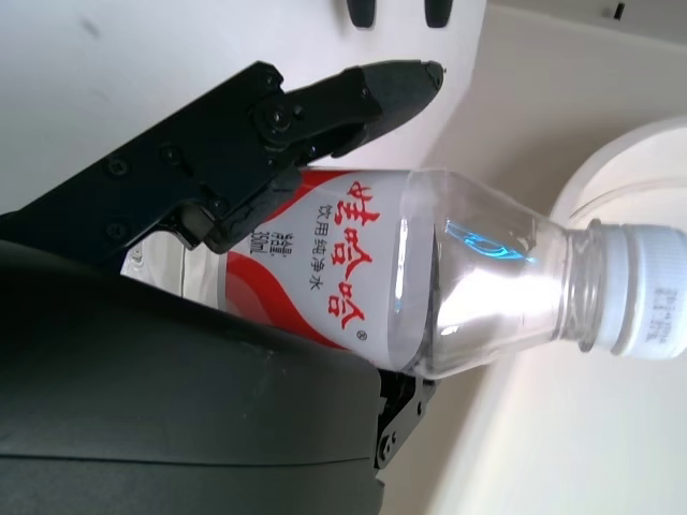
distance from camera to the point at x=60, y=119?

0.175 meters

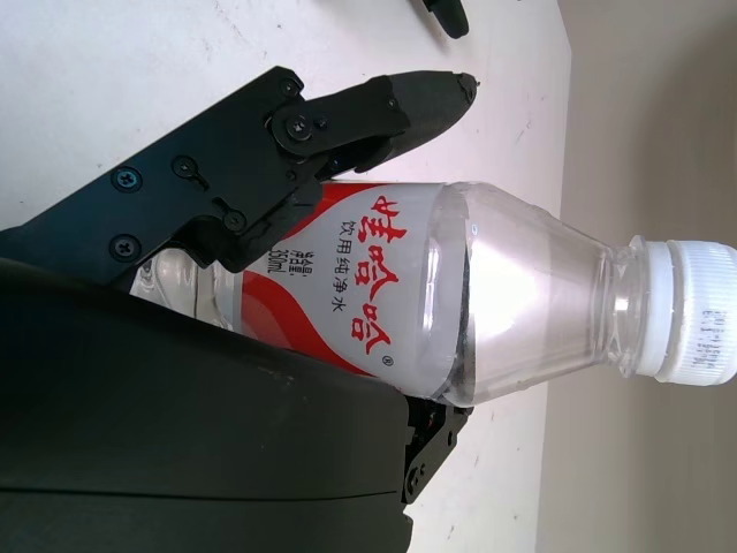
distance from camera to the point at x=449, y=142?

0.397 meters

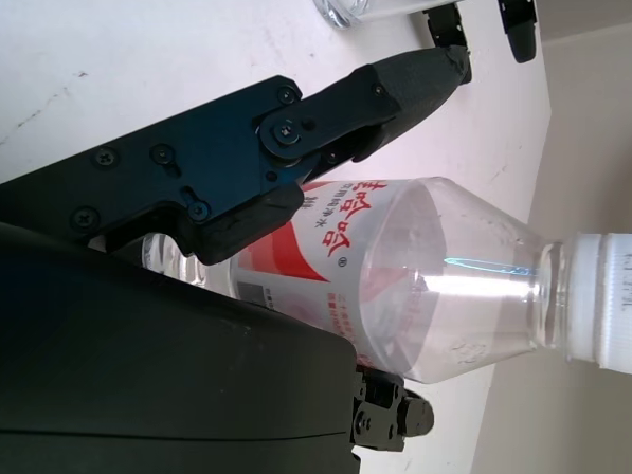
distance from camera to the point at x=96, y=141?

0.158 meters

